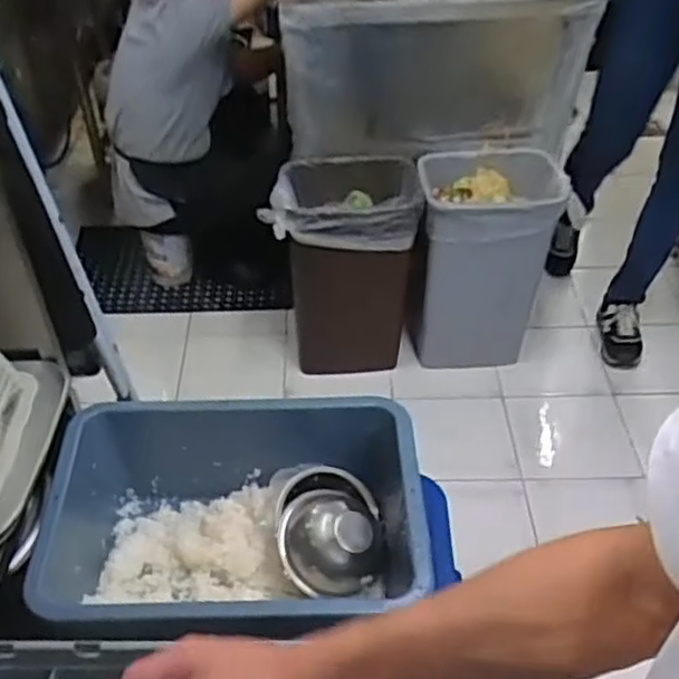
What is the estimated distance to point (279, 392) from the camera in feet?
7.119

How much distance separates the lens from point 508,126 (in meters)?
2.163

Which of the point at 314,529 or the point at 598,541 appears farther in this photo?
the point at 314,529

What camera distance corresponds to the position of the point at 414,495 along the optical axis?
95.1cm

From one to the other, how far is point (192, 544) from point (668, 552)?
2.860 feet

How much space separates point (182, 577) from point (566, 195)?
1.381 m

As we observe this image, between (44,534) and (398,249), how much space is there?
124.6 cm

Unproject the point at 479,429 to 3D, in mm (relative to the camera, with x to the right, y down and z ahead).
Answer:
(384, 277, 2075)

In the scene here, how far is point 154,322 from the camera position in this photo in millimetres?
2351

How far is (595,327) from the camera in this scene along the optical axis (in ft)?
7.830

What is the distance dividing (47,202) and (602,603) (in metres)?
1.040

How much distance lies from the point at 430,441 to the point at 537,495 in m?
0.320

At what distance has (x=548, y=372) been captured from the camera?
227.8 centimetres

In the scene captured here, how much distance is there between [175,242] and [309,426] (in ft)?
4.660

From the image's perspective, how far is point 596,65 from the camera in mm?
2138

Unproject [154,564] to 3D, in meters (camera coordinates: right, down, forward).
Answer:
(-0.295, 0.362, 1.104)

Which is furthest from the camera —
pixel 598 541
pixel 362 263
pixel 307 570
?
pixel 362 263

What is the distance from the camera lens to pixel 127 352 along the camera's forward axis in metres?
2.203

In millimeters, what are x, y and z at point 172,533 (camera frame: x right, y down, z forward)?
(-268, 315, 1120)

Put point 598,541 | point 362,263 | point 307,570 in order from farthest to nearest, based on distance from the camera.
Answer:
point 362,263 > point 307,570 > point 598,541

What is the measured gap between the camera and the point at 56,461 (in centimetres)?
113.9
